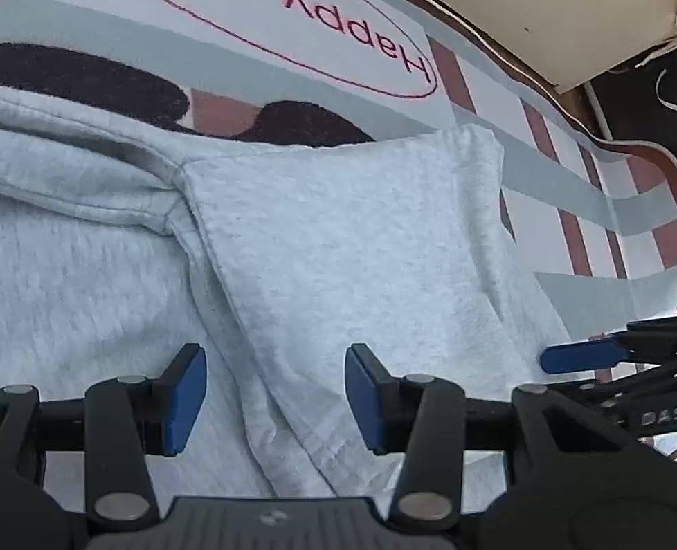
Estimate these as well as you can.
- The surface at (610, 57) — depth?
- The surface at (610, 57) sits about 54.0 cm away.
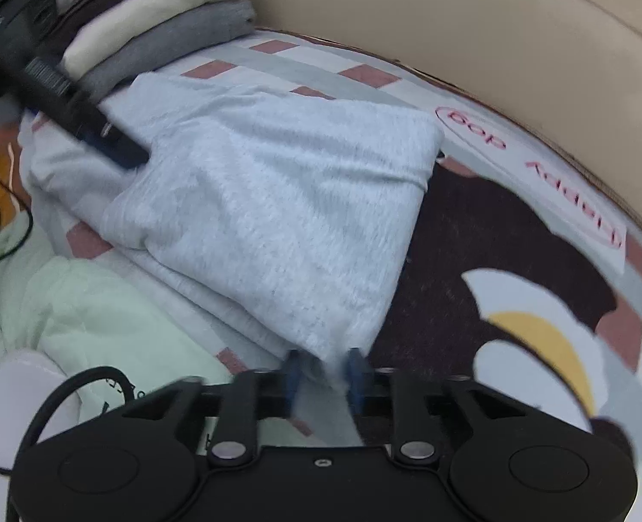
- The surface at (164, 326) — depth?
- The surface at (164, 326) sits about 15.9 cm away.
